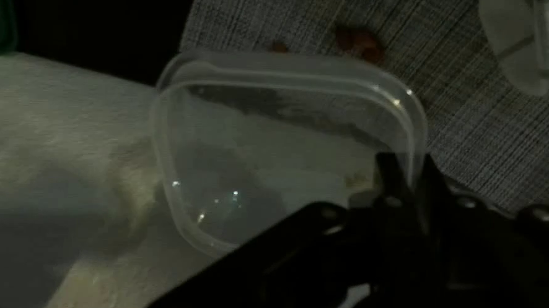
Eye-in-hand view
Which is at less depth: the surface at (308, 142) or the surface at (447, 112)? Reply in plain English.
From the camera's viewpoint, the closer of the surface at (308, 142) and the surface at (447, 112) is the surface at (308, 142).
How far is the surface at (504, 42) from where the picture was taken? Reply in plain English.
The camera's distance to the surface at (504, 42) comes out to 22.7 centimeters.
From the camera's point of view, which is nearer: the surface at (259, 44) or the surface at (278, 113)? Reply in plain English.
Checking the surface at (259, 44) against the surface at (278, 113), the one with less depth is the surface at (278, 113).
